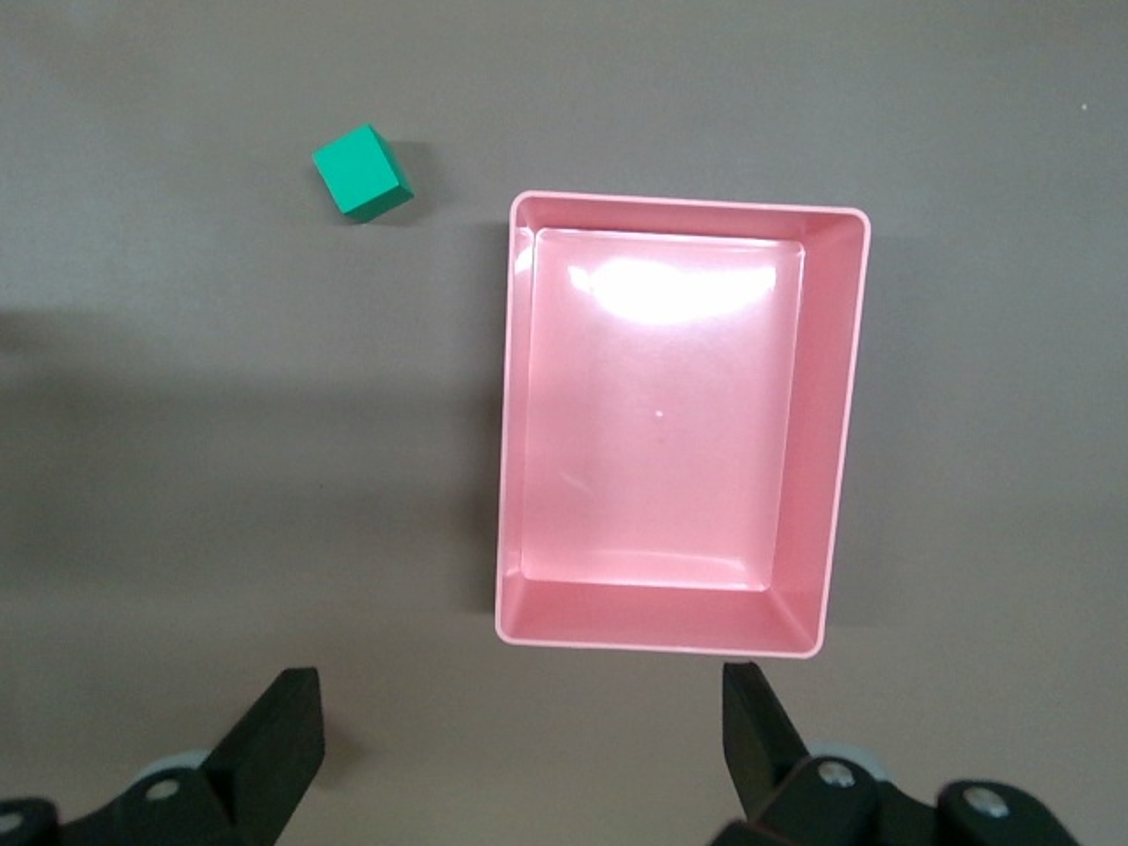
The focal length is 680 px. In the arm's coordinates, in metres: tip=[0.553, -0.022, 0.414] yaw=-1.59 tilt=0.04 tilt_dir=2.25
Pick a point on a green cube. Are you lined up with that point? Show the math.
Green cube: at (362, 175)
Where the gripper would land: (567, 425)
Offset right in the image ≈ -0.147 m
Offset up in the image ≈ 0.193 m
Image right, in the arm's axes = (cos(yaw), sin(yaw)) = (cos(-1.59), sin(-1.59)) = (-0.019, -1.000)
Image up, in the arm's axes = (-sin(yaw), cos(yaw)) = (1.000, -0.019)
Move = offset right × image right + offset up × image up = -0.147 × (-0.019, -1.000) + 0.193 × (1.000, -0.019) = (0.196, 0.143) m
New position = tip + move = (0.553, -0.022) + (0.196, 0.143) = (0.749, 0.121) m
Distance to move = √(0.196² + 0.143²) = 0.243 m
Lined up (within 0.02 m)? 0.243 ≥ 0.02, so no
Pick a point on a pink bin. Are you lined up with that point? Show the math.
Pink bin: at (682, 342)
Where the gripper would land: (567, 425)
Offset right in the image ≈ 0.095 m
Offset up in the image ≈ 0.069 m
Image right, in the arm's axes = (cos(yaw), sin(yaw)) = (cos(-1.59), sin(-1.59)) = (-0.019, -1.000)
Image up, in the arm's axes = (-sin(yaw), cos(yaw)) = (1.000, -0.019)
Move = offset right × image right + offset up × image up = 0.095 × (-0.019, -1.000) + 0.069 × (1.000, -0.019) = (0.067, -0.096) m
New position = tip + move = (0.553, -0.022) + (0.067, -0.096) = (0.620, -0.118) m
Distance to move = √(0.067² + (-0.096)²) = 0.117 m
Lined up (within 0.02 m)? 0.117 ≥ 0.02, so no
